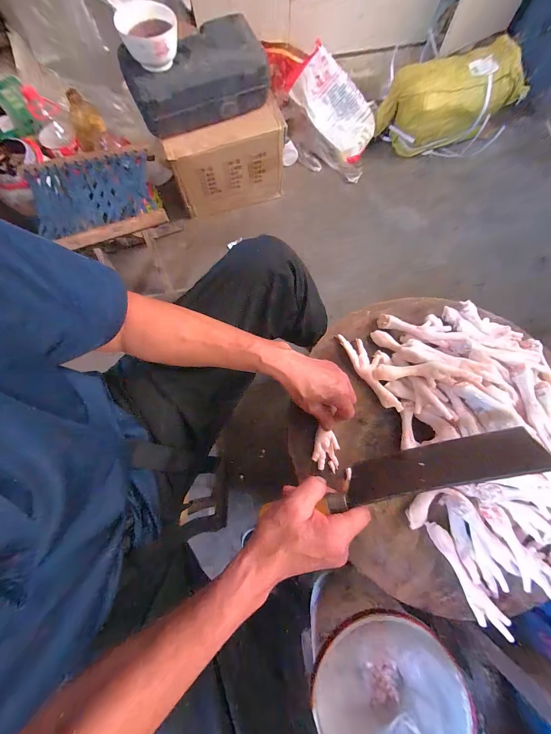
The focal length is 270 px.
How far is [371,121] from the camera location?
944 mm

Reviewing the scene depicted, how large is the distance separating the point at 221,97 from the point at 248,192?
0.768 ft

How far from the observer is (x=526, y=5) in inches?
34.18

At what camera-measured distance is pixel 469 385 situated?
36.6 cm

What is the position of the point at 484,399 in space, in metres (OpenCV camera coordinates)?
(0.275, 0.043, 0.356)

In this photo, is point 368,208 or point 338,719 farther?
point 368,208

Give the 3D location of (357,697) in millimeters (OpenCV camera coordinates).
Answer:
(144, 580, 474)

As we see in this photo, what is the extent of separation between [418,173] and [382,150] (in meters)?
0.15

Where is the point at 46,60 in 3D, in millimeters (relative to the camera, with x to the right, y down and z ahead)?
(-687, -919, 810)

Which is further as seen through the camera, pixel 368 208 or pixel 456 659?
pixel 368 208

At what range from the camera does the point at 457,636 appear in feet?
1.32

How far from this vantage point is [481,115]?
0.87m

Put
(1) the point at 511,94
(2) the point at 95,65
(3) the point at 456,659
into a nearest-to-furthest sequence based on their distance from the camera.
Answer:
(3) the point at 456,659 → (2) the point at 95,65 → (1) the point at 511,94

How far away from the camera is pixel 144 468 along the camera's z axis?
1.088 feet

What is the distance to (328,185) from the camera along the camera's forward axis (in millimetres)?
954

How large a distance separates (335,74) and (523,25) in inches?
23.42

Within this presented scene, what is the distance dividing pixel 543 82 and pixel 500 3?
281mm

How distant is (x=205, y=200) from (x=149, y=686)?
1043 millimetres

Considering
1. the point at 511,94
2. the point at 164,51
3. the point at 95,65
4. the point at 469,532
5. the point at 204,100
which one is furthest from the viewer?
the point at 511,94

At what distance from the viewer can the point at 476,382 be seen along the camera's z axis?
14.28 inches

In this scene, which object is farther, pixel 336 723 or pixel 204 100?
pixel 204 100

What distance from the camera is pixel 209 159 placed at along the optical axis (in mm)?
750

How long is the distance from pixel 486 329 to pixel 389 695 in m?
0.70
